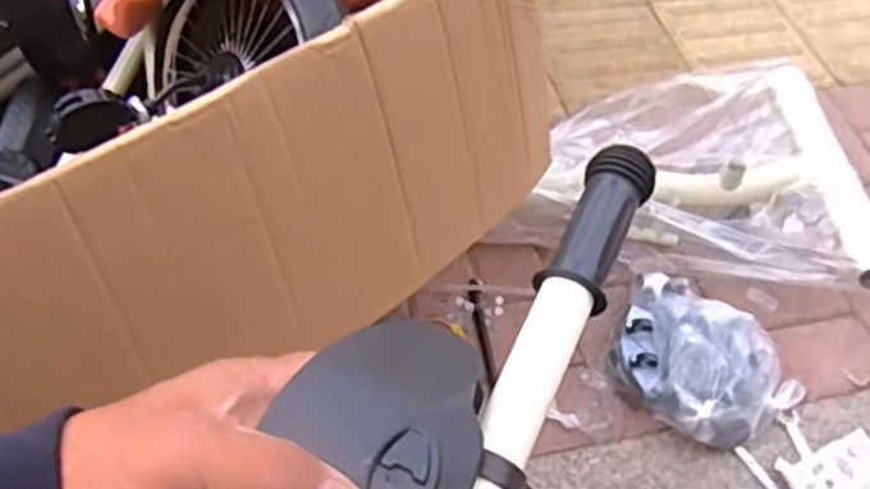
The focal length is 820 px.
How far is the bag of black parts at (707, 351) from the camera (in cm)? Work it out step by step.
Edge pixels: (628, 305), (802, 398)
Real size: about 24.3 cm
Size in the image = sqrt((802 - 628)^2 + (398 - 305)^2) = 197 px
Depth = focal length * real size / size in the image = 820 * 24.3 / 197 = 101.1 cm
